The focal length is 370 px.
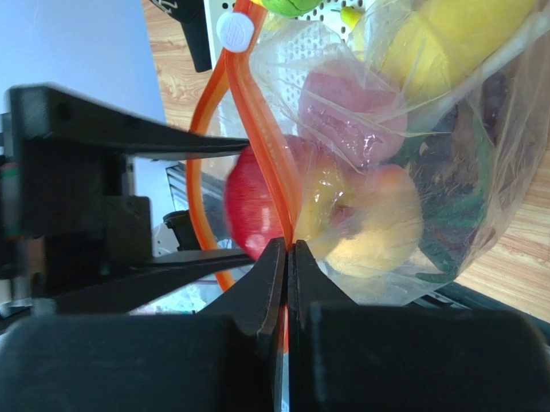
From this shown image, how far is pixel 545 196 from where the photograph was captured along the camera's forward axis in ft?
0.929

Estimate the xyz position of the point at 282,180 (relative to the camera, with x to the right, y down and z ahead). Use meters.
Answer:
(0.003, -0.010, 0.141)

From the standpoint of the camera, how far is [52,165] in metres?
0.160

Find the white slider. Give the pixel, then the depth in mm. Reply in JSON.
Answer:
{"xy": [235, 30], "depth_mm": 154}

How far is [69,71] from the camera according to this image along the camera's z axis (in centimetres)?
76.3

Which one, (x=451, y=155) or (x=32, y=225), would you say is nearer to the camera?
(x=32, y=225)

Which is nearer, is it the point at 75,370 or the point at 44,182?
the point at 75,370

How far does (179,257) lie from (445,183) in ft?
0.626

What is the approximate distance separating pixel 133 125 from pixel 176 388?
0.545ft

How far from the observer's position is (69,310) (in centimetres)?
15.0

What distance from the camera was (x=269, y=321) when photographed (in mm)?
74

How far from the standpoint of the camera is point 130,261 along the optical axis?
0.684 feet

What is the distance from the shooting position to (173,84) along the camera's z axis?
2.519 ft

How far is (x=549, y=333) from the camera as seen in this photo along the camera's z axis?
32.7 cm

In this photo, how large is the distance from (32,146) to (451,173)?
25.3 centimetres

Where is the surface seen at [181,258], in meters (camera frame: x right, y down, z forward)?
(-0.049, 0.028, 0.197)

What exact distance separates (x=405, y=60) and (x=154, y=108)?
74.7cm

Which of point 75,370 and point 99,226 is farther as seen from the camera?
point 99,226
